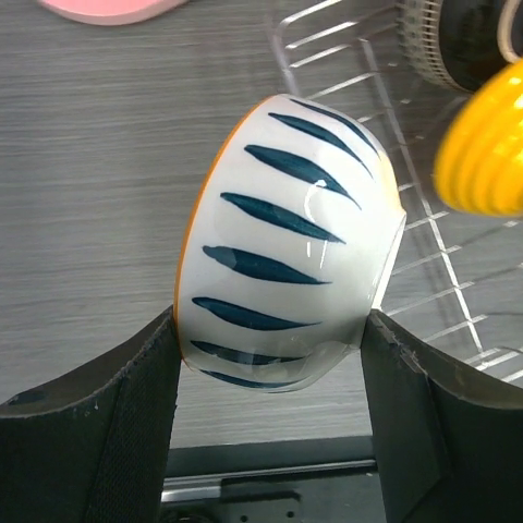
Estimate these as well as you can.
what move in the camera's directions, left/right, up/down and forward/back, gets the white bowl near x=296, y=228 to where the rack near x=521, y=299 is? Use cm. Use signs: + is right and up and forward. 20.1, -4.0, 25.6
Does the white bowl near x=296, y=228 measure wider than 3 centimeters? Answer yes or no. yes
